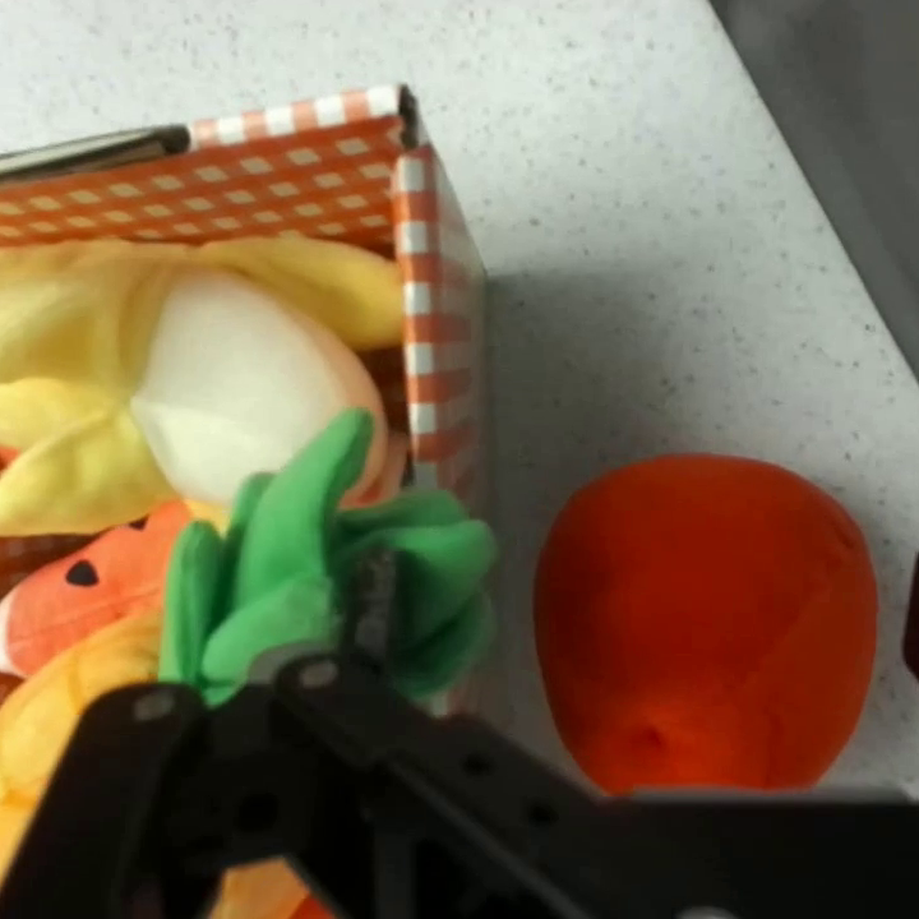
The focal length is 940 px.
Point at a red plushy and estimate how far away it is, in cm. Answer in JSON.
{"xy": [703, 627], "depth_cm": 17.8}
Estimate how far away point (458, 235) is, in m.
0.20
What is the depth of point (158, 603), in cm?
24.5
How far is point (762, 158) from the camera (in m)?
0.23
